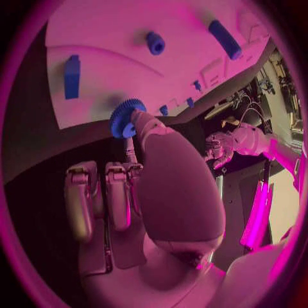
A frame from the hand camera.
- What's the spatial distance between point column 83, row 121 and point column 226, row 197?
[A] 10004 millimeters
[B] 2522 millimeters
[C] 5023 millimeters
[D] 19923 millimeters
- B
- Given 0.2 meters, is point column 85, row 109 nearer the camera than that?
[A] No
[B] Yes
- B
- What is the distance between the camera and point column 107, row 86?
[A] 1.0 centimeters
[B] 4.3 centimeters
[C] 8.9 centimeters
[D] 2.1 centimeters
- C
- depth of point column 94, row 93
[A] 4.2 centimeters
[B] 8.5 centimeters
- B
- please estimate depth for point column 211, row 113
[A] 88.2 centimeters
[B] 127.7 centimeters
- B
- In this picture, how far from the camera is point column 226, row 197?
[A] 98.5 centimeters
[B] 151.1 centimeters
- B
